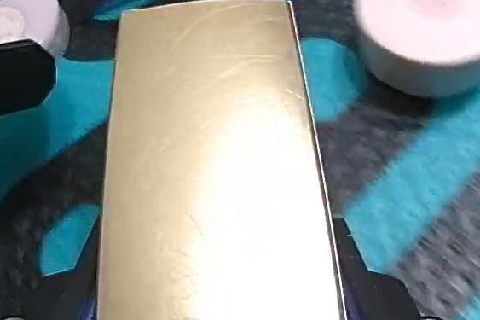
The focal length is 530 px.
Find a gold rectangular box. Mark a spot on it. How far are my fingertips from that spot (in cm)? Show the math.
Where the fingertips would meet: at (226, 235), depth ≈ 12.9 cm
Gold rectangular box: at (221, 318), depth ≈ 8.2 cm
Forward = object depth - fingertip depth = 8.2 - 12.9 = -4.7 cm
Right of the fingertips ≈ -0.1 cm
Down from the fingertips ≈ 0.1 cm
Straight-line distance = sqrt(forward^2 + right^2 + down^2) = sqrt((-4.7)^2 + (-0.1)^2 + 0.1^2) = 4.7 cm
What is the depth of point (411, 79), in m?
0.151
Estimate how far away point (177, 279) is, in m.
0.086
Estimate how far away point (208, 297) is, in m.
0.084
